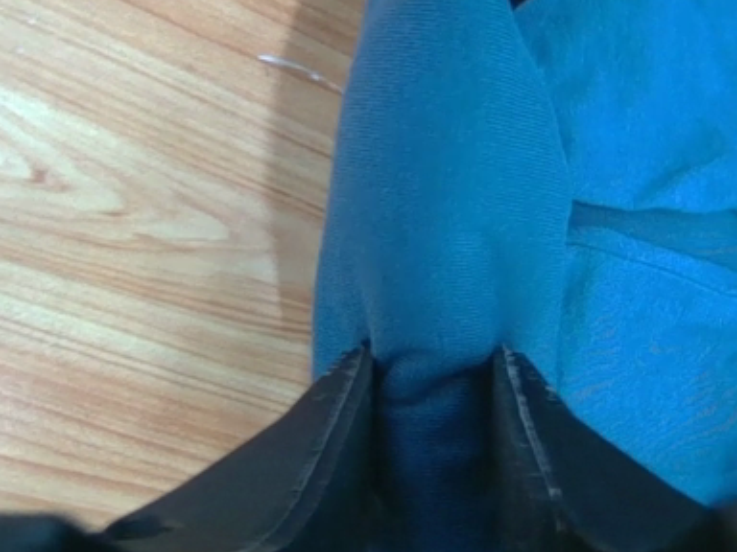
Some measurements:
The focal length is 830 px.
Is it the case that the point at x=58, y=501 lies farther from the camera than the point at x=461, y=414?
Yes.
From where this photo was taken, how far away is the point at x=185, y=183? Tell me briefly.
The camera is 164 mm from the point at x=185, y=183.
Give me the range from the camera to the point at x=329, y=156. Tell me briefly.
Maybe 171 mm.
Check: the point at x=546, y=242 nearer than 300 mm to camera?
Yes.
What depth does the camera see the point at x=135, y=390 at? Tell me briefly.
About 162 mm from the camera.
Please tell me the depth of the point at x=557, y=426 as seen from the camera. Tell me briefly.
About 105 mm.
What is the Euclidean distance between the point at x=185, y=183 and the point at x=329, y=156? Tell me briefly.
Around 29 mm.
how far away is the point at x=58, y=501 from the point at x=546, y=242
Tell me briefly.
Around 102 mm, point to point.
